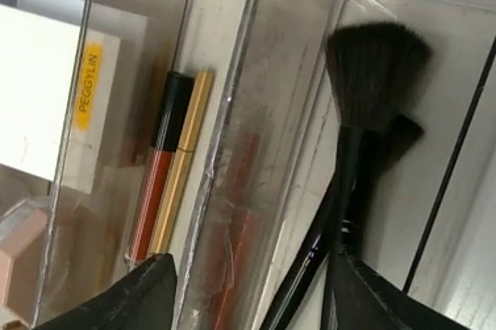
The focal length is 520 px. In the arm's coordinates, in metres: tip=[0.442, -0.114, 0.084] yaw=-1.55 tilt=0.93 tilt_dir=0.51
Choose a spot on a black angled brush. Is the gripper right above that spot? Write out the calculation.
Black angled brush: pixel (376, 59)
Spot straight below the gripper: (356, 233)
Error right in the picture ≈ 0.009 m
Error up in the picture ≈ 0.069 m
Picture right, in the arm's axes = (cos(yaw), sin(yaw)) = (cos(-1.55), sin(-1.55)) = (0.021, -1.000)
Picture up, in the arm's axes = (-sin(yaw), cos(yaw)) = (1.000, 0.021)
Move = error right · picture right + error up · picture up = 0.009 · (0.021, -1.000) + 0.069 · (1.000, 0.021) = (0.069, -0.008) m
Target = tip + move = (0.442, -0.114) + (0.069, -0.008) = (0.511, -0.122) m
Length of the move = √(0.069² + (-0.008)²) = 0.069 m
Lined up (within 0.02 m)? 0.069 ≥ 0.02, so no
